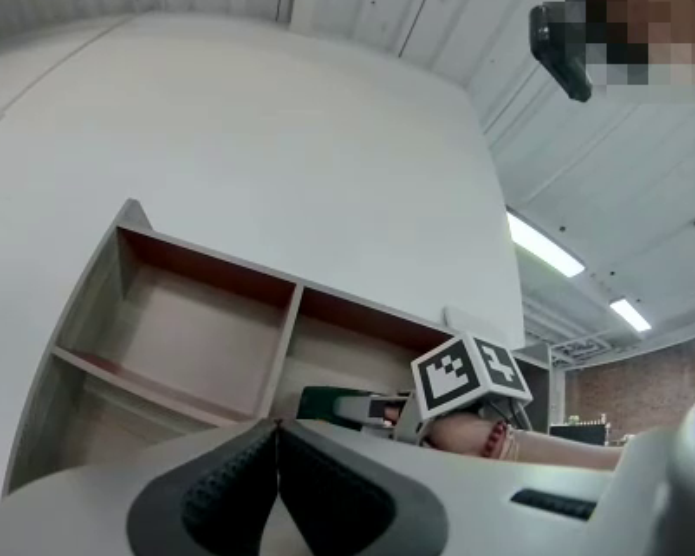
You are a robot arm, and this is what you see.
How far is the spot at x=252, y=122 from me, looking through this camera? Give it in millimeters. About 676 mm.
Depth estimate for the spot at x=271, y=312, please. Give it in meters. About 0.459 m.
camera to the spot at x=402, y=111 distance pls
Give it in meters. About 0.981 m.
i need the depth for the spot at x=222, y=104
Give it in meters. About 0.675 m.
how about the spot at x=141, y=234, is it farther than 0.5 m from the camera No.
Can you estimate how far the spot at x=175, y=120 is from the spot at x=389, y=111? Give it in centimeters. About 75.2 cm.
